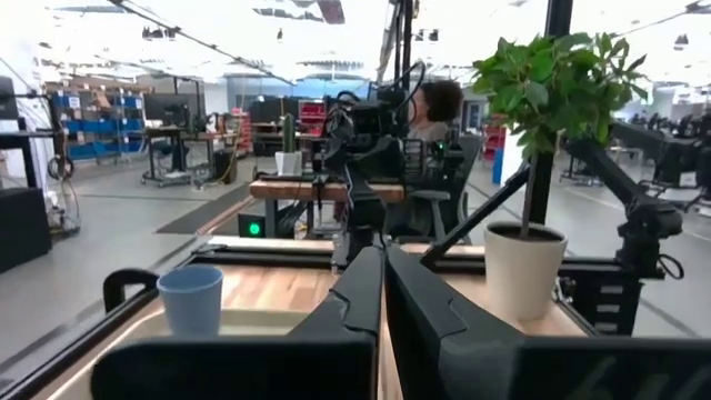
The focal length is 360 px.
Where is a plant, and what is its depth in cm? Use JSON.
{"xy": [557, 83], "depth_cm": 50.9}
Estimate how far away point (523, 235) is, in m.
0.638
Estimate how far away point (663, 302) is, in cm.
249.9
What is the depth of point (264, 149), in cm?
551.7
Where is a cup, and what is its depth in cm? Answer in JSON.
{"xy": [176, 282], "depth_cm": 48.4}
